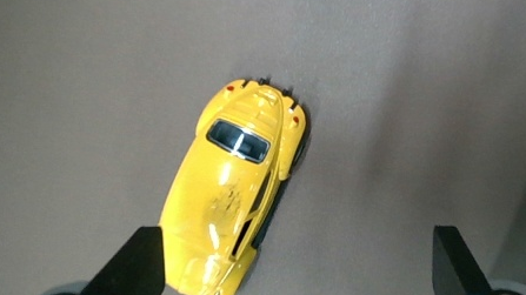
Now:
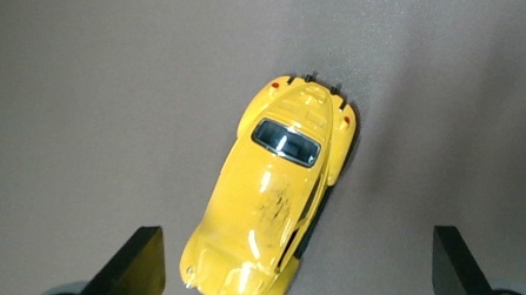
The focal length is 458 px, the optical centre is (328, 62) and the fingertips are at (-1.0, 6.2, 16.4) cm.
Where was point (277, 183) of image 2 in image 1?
[230, 179]
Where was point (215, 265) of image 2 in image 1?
[176, 255]
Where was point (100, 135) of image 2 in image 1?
[71, 137]
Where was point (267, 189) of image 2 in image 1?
[222, 184]
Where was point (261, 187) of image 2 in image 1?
[218, 182]
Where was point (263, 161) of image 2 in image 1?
[217, 159]
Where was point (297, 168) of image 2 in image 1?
[247, 164]
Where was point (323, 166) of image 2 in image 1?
[272, 162]
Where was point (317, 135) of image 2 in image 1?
[267, 134]
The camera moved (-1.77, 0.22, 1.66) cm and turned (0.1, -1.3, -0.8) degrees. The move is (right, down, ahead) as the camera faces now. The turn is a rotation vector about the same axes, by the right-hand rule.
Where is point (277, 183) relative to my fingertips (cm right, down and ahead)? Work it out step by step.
Match in image 1: (230, 179)
Lens distortion: small
Without the rotation = (230, 179) rotated by (-0.1, 1.3, 0.8) degrees = (239, 178)
Shift in x = 239 - 277 = -38 px
Pixels from centre = 239 - 328 = -89 px
Depth = (focal length × move right - pixels from centre × move ahead) / shift = (458 × (-1.77) - (-89) × 1.66) / (-38) = (-810.66 - (-147.74)) / (-38) = -662.92 / (-38) = 17.4 cm
Right of the camera = (x - centre x) × depth / focal length = (277 - 328) × 17.4 / 458 = -1.9 cm
Down from the camera = (y - centre y) × depth / focal length = (183 - 62) × 17.4 / 458 = 4.6 cm
From the fingertips = (right, down, depth) - fingertips = (-1.9, 4.6, 17.4) - (-1.0, 6.2, 16.4) = (-0.9, -1.6, 1.0) cm
Between the fingers? maybe
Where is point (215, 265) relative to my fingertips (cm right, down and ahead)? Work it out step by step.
Match in image 1: (176, 255)
Lens distortion: small
Without the rotation = (176, 255) rotated by (-0.1, 1.3, 0.8) degrees = (185, 252)
Shift in x = 185 - 215 = -30 px
Pixels from centre = 185 - 328 = -143 px
Depth = (focal length × move right - pixels from centre × move ahead) / shift = (458 × (-1.77) - (-143) × 1.66) / (-30) = (-810.66 - (-237.38)) / (-30) = -573.28 / (-30) = 19.1 cm
Right of the camera = (x - centre x) × depth / focal length = (215 - 328) × 19.1 / 458 = -4.7 cm
Down from the camera = (y - centre y) × depth / focal length = (265 - 62) × 19.1 / 458 = 8.5 cm
From the fingertips = (right, down, depth) - fingertips = (-4.7, 8.5, 19.1) - (-1.0, 6.2, 16.4) = (-3.7, 2.3, 2.7) cm
Between the fingers? no
